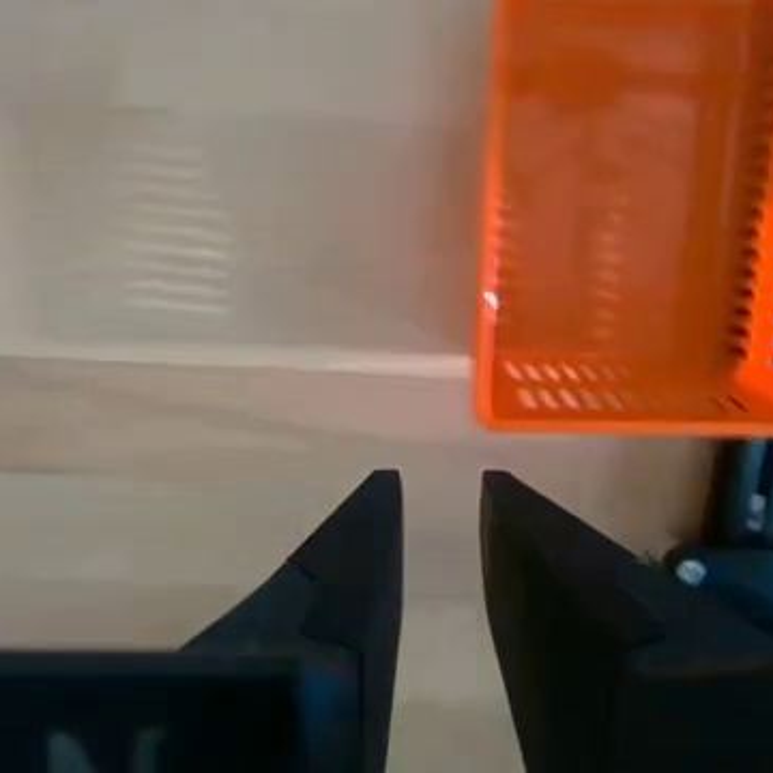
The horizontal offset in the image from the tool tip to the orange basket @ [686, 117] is 10cm right.
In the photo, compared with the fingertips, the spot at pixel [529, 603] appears lower.
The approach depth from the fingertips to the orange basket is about 17cm.
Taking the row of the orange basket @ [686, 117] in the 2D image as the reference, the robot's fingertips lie below it.
